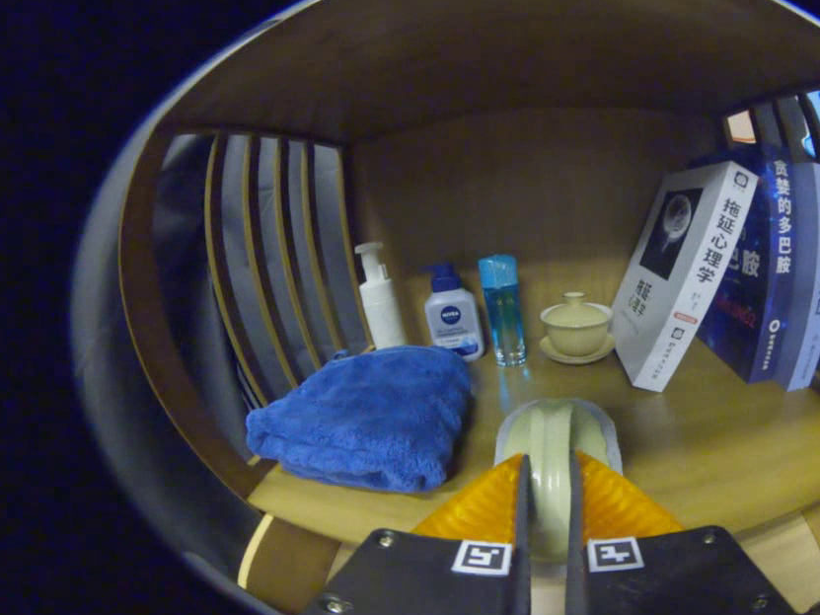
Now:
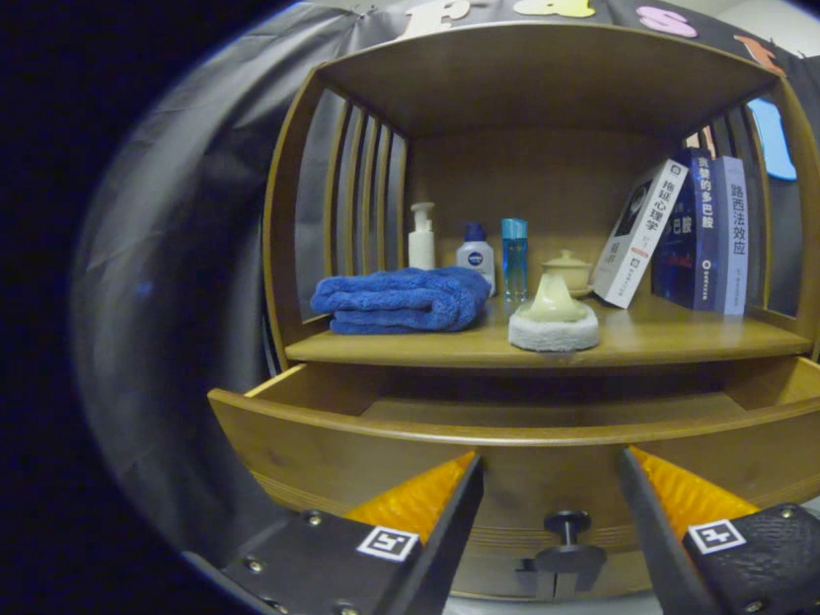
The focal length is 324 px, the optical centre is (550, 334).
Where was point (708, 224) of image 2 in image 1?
[783, 268]
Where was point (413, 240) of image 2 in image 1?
[367, 295]
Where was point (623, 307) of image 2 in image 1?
[657, 391]
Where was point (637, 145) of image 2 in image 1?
[662, 124]
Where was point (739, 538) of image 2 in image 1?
on the gripper
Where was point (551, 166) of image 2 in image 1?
[542, 160]
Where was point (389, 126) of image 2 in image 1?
[307, 140]
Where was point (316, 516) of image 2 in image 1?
on the gripper
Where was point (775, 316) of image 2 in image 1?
out of view
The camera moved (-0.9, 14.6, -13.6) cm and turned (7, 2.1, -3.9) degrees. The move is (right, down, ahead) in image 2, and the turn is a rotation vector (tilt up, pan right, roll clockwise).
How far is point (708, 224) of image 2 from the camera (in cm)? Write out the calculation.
Same point in image 1: (783, 268)
Lens distortion: too large to triangulate
Depth ≈ 37.9 cm
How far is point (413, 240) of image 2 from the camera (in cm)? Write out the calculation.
Same point in image 1: (367, 295)
Lens distortion: too large to triangulate
Depth ≈ 48.6 cm
